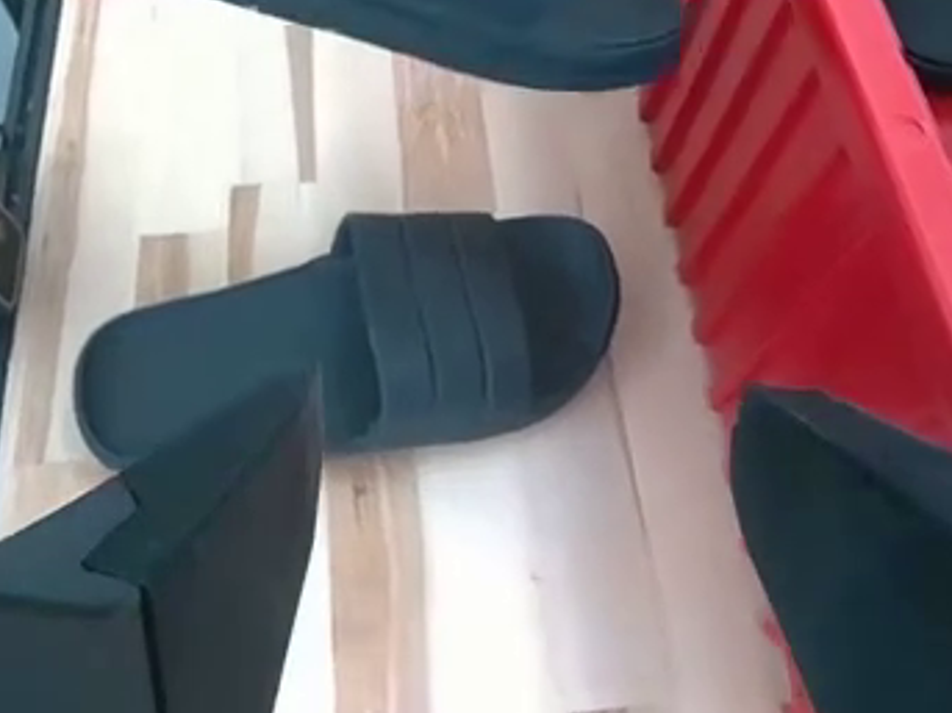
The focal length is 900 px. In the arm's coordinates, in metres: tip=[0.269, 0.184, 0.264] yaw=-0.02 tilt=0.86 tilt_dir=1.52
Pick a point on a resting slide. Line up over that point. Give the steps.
Resting slide: pixel (353, 337)
Going straight down, the gripper lands at: (436, 629)
Offset right in the picture ≈ -0.036 m
Offset up in the picture ≈ 0.111 m
Picture right, in the arm's axes = (cos(yaw), sin(yaw)) = (cos(-0.02), sin(-0.02)) = (1.000, -0.020)
Picture up, in the arm's axes = (-sin(yaw), cos(yaw)) = (0.020, 1.000)
Move = offset right × picture right + offset up × picture up = -0.036 × (1.000, -0.020) + 0.111 × (0.020, 1.000) = (-0.034, 0.112) m
Target = tip + move = (0.269, 0.184) + (-0.034, 0.112) = (0.235, 0.296) m
Length of the move = √((-0.034)² + 0.112²) = 0.117 m
Lined up to begin with (within 0.02 m)? 0.117 ≥ 0.02, so no
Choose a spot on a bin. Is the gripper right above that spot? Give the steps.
Bin: pixel (761, 98)
Going straight down, the gripper lands at: (436, 629)
Offset right in the picture ≈ 0.111 m
Offset up in the picture ≈ 0.162 m
Picture right, in the arm's axes = (cos(yaw), sin(yaw)) = (cos(-0.02), sin(-0.02)) = (1.000, -0.020)
Picture up, in the arm's axes = (-sin(yaw), cos(yaw)) = (0.020, 1.000)
Move = offset right × picture right + offset up × picture up = 0.111 × (1.000, -0.020) + 0.162 × (0.020, 1.000) = (0.114, 0.160) m
Target = tip + move = (0.269, 0.184) + (0.114, 0.160) = (0.383, 0.344) m
Length of the move = √(0.114² + 0.160²) = 0.196 m
Lined up (within 0.02 m)? 0.196 ≥ 0.02, so no
